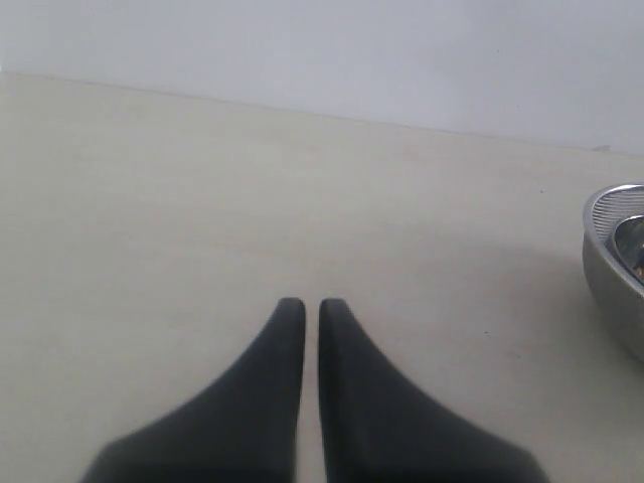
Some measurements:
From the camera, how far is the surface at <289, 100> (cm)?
around 63.1cm
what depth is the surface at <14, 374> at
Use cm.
around 28.3cm
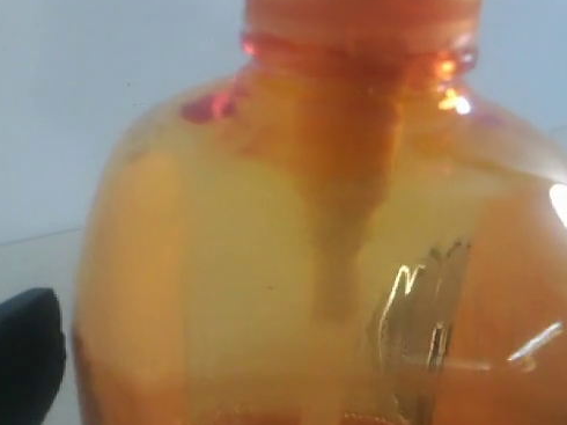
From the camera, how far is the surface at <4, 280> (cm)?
around 38.4cm
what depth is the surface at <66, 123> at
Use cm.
around 40.0cm
